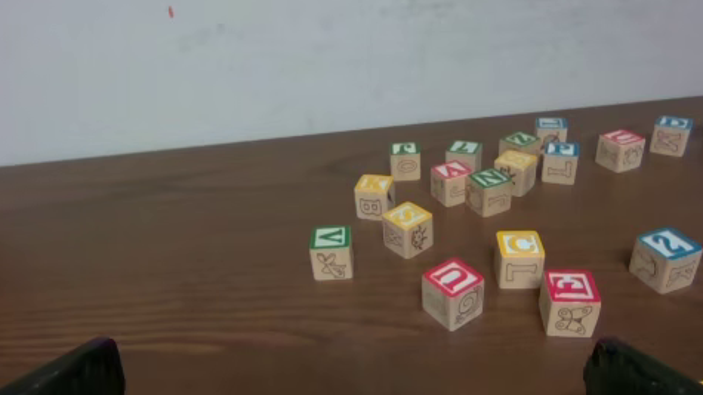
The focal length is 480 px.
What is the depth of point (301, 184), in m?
0.511
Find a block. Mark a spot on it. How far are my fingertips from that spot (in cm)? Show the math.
Where the fingertips would meet: pixel (345, 366), depth ≈ 9.5 cm
Block: pixel (453, 283), depth ≈ 31.1 cm
Ahead = object depth - fingertip depth = 31.1 - 9.5 = 21.6 cm
Right of the fingertips ≈ 6.8 cm
Down from the fingertips ≈ 2.2 cm
Distance = sqrt(ahead^2 + right^2 + down^2) = sqrt(21.6^2 + 6.8^2 + 2.2^2) = 22.8 cm
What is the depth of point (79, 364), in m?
0.084
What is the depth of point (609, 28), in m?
0.566
